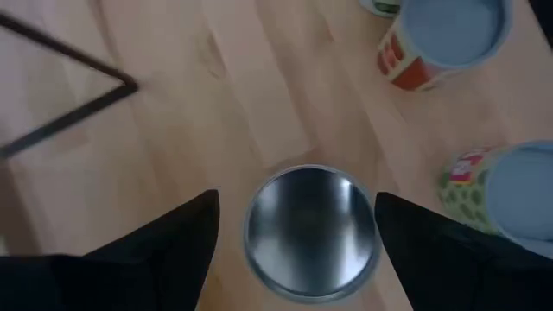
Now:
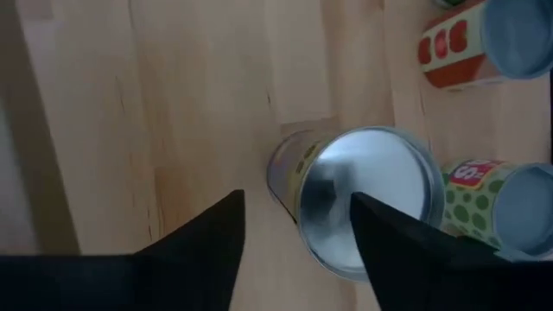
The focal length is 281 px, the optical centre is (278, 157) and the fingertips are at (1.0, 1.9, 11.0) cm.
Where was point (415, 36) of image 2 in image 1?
[371, 51]
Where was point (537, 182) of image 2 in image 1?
[534, 161]
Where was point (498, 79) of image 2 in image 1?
[451, 71]
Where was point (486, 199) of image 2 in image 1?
[478, 192]
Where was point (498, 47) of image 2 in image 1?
[431, 45]
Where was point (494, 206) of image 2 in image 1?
[485, 198]
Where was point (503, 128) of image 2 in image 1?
[503, 107]
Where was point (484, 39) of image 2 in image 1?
[412, 44]
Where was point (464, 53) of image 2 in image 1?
[406, 59]
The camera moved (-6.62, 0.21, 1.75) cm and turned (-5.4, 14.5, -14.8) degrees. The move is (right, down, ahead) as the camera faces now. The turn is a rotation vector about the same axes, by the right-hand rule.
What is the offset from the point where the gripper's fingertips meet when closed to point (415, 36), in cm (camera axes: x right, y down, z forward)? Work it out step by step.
Match in image 1: (371, 51)
Lens distortion: small
With the camera's turn undone = (371, 51) rotated by (5.4, -14.5, 14.8) degrees = (326, 45)
Disparity in x = 326 - 415 = -89 px
Pixels from centre = 326 - 278 = 48 px
Depth = (focal length * move right - pixels from centre * move ahead) / disparity = (281 * (-6.62) - 48 * 1.75) / (-89) = (-1860.22 - 84) / (-89) = -1944.22 / (-89) = 21.8 cm
Right of the camera ≈ 10.8 cm
Down from the camera ≈ -9.5 cm
Offset = (right, down, depth) - fingertips = (10.8, -9.5, 21.8) - (1.0, 1.9, 11.0) = (9.8, -11.4, 10.8) cm
Between the fingers? no
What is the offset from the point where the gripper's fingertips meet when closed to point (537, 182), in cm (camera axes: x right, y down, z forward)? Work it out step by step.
Match in image 1: (534, 161)
Lens distortion: small
With the camera's turn undone = (534, 161) rotated by (5.4, -14.5, 14.8) degrees = (421, 182)
Disparity in x = 421 - 537 = -116 px
Pixels from centre = 421 - 278 = 143 px
Depth = (focal length * move right - pixels from centre * move ahead) / disparity = (281 * (-6.62) - 143 * 1.75) / (-116) = (-1860.22 - 250.25) / (-116) = -2110.47 / (-116) = 18.2 cm
Right of the camera ≈ 17.0 cm
Down from the camera ≈ 1.6 cm
Offset = (right, down, depth) - fingertips = (17.0, 1.6, 18.2) - (1.0, 1.9, 11.0) = (16.0, -0.3, 7.2) cm
Between the fingers? no
